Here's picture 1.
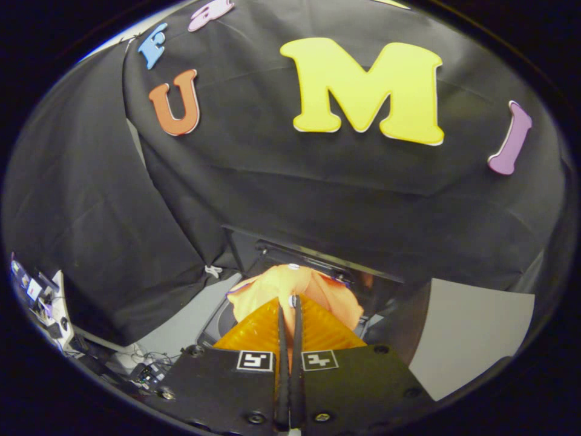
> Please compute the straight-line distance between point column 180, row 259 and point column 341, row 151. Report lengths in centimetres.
117
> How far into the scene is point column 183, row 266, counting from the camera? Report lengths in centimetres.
113
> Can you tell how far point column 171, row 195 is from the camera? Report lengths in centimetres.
90
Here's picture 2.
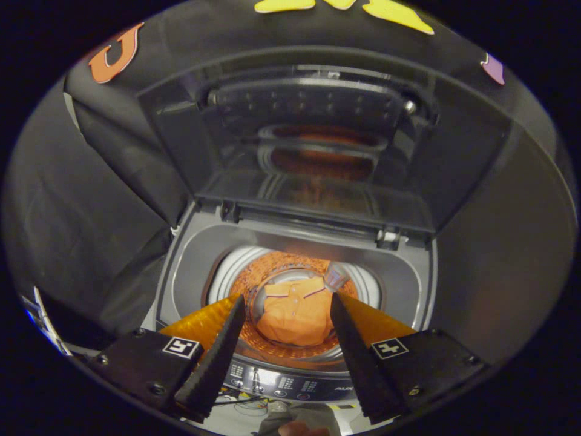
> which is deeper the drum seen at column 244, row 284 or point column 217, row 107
drum seen at column 244, row 284
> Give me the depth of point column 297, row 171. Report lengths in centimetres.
19
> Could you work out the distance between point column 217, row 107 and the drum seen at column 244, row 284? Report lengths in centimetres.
28
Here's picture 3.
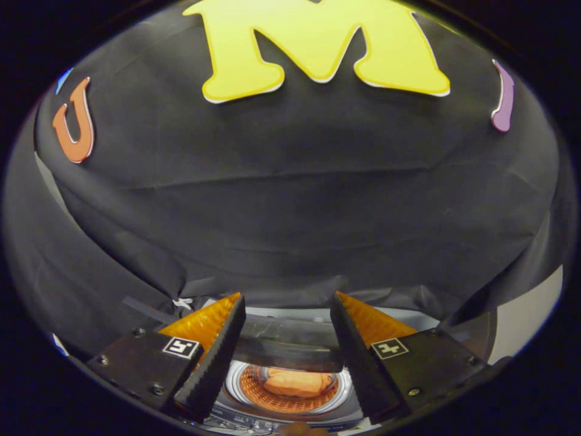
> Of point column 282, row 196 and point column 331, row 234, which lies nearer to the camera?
point column 282, row 196
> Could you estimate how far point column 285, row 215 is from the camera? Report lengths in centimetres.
44
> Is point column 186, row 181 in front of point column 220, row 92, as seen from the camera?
No.
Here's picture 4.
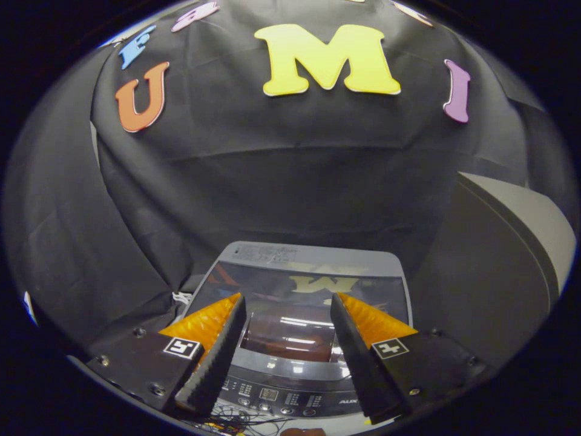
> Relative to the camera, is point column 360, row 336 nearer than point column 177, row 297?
Yes.
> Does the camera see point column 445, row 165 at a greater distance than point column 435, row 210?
No.
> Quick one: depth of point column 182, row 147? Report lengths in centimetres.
55
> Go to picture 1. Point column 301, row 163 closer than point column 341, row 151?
No.
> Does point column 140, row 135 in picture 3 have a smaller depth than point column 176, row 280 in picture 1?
Yes.
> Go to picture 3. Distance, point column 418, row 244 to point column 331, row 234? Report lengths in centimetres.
29
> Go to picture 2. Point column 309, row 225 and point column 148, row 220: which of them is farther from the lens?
point column 148, row 220
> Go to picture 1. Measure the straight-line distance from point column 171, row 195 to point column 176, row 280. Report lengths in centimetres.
70
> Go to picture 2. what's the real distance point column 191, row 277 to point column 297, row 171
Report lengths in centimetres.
24
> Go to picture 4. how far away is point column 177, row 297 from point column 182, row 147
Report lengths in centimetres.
96
